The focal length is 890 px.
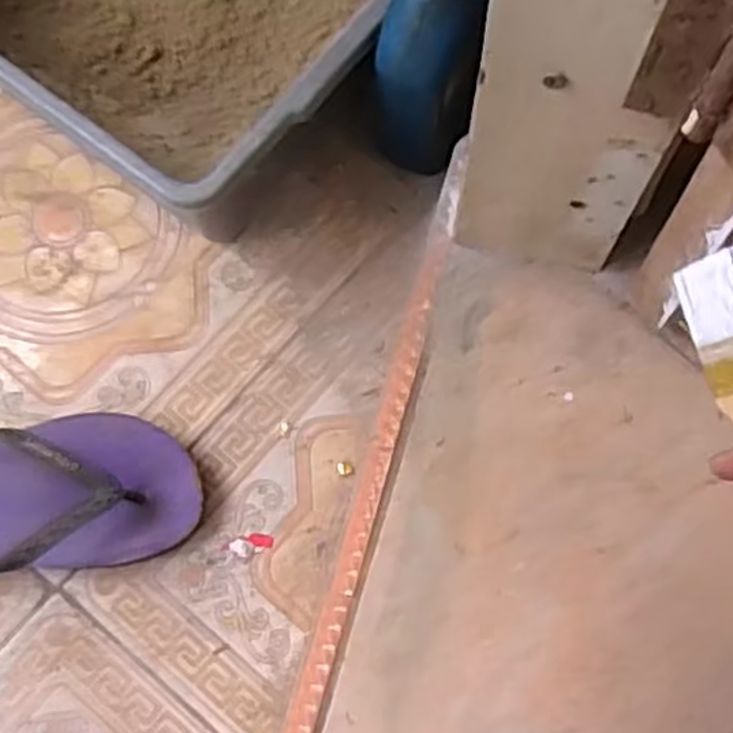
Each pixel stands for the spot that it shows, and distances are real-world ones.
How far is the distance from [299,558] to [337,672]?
0.110m

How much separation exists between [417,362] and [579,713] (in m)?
0.248

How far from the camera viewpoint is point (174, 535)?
622 millimetres

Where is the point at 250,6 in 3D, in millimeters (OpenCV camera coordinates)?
(-90, -281, 753)

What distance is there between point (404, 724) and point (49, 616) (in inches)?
10.52

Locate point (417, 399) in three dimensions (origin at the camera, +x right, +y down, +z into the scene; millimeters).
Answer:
(34, 25, 590)

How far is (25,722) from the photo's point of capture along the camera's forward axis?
23.73 inches

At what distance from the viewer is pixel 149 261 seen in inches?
27.71

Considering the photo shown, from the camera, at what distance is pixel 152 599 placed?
62.5 centimetres

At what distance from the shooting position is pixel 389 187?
2.354ft

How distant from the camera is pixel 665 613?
21.31 inches

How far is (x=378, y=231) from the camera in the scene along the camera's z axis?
0.707 meters

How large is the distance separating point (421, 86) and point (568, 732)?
43.2 cm

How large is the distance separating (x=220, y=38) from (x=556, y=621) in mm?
515

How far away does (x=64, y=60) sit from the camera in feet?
2.440

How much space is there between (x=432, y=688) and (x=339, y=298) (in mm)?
299

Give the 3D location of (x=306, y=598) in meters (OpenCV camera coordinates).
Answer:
(-0.042, 0.168, 0.623)

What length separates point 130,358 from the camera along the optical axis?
684 millimetres
